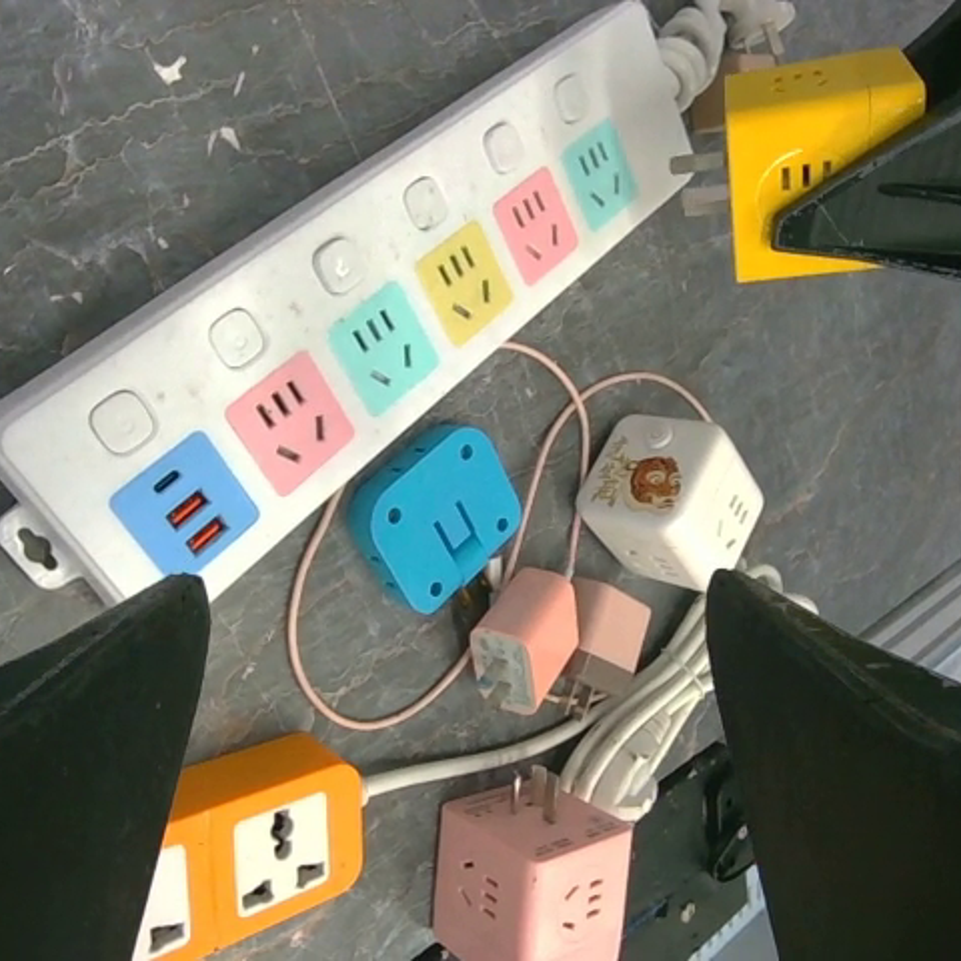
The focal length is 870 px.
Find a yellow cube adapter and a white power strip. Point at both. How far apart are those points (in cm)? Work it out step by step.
Yellow cube adapter: at (813, 111), depth ≈ 26.8 cm
White power strip: at (171, 449), depth ≈ 24.5 cm
Difference across the image ≈ 21.9 cm
Depth difference = 26.8 − 24.5 = 2.3 cm
Distance = √(difference across the image² + depth difference²) = √(21.9² + 2.3²) = 22.0 cm
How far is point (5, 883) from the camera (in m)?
0.08
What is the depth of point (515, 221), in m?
0.32
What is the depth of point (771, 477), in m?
0.51
